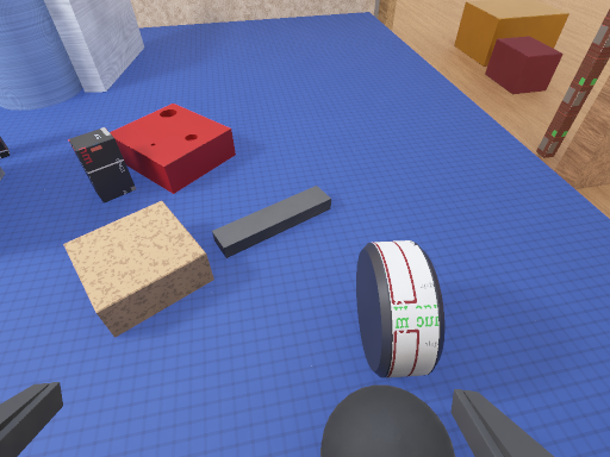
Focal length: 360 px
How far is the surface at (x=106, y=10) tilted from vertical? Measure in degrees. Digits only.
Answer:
0
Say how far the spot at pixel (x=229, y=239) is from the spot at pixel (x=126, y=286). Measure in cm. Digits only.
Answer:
9.1
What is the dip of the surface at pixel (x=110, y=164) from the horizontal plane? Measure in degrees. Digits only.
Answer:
90
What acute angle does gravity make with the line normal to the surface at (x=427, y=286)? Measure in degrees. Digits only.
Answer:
19
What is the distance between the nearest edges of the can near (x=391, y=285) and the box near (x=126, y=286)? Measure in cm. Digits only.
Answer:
11.6
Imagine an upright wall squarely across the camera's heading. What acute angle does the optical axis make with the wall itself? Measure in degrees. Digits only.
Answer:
45
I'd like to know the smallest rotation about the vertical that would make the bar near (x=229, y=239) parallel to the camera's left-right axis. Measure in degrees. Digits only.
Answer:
34
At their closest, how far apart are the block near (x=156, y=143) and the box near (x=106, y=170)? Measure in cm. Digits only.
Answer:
1.4
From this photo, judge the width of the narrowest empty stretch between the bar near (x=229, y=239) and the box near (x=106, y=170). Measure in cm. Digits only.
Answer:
12.4
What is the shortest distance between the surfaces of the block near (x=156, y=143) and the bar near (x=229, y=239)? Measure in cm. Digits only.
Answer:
8.9
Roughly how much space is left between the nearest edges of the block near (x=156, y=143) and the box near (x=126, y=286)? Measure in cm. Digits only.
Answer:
5.2
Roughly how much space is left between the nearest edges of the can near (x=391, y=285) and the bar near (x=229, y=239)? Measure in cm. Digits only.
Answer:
9.5
